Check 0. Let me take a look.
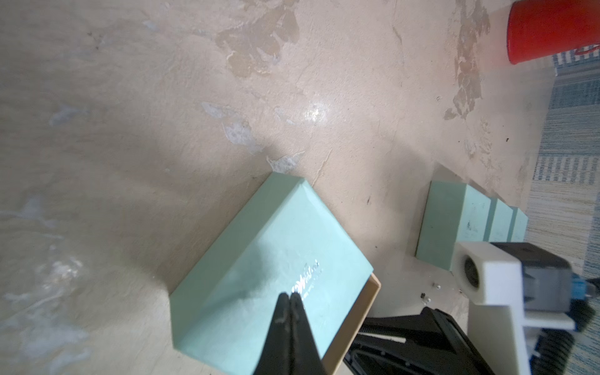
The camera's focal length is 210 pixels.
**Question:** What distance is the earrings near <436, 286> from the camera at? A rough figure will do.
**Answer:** 29 centimetres.

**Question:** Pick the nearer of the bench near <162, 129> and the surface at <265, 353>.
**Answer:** The surface at <265, 353>.

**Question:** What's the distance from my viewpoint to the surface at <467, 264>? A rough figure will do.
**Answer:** 14 centimetres.

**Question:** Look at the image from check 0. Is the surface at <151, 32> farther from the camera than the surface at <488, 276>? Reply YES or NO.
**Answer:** NO.

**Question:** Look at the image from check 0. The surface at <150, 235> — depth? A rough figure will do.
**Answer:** 10 centimetres.

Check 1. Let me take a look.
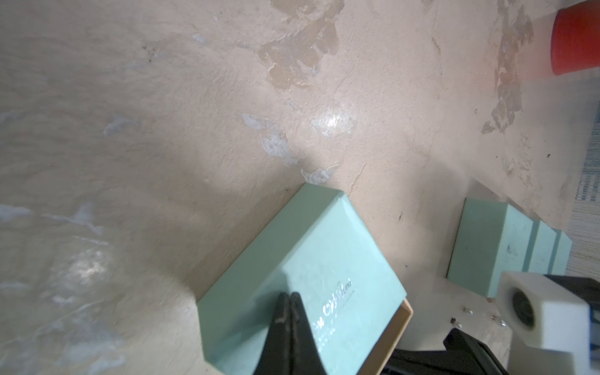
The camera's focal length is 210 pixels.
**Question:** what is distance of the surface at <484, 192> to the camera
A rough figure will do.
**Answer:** 26 centimetres.

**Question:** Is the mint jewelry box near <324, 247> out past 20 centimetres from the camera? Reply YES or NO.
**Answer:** NO.

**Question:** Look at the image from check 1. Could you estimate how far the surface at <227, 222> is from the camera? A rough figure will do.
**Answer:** 11 centimetres.

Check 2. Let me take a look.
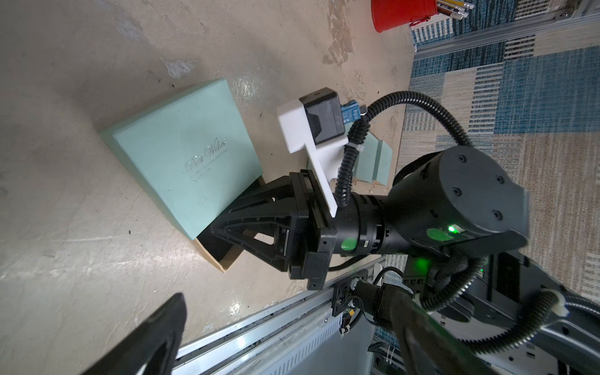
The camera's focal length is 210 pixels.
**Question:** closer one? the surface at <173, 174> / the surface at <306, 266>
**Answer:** The surface at <173, 174>.

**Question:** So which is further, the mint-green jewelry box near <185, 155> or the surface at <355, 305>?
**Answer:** The surface at <355, 305>.

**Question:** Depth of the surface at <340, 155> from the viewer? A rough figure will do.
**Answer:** 16 centimetres.

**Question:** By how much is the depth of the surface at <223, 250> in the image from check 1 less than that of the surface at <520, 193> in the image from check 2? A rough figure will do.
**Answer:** 3 centimetres.

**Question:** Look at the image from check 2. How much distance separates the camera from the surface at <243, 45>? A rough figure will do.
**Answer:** 22 centimetres.

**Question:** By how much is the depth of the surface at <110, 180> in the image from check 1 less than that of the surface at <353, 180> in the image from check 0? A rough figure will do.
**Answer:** 9 centimetres.

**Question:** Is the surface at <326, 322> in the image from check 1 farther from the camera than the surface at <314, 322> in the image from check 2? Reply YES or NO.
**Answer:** NO.

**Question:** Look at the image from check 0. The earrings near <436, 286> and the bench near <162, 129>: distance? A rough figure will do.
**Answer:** 36 centimetres.

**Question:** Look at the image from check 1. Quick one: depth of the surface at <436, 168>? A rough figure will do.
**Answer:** 20 centimetres.

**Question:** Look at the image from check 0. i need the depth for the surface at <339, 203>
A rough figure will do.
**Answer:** 17 centimetres.

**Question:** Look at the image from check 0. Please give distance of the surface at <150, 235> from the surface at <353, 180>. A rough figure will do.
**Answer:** 15 centimetres.

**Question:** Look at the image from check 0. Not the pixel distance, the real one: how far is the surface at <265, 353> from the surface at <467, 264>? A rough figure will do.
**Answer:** 15 centimetres.

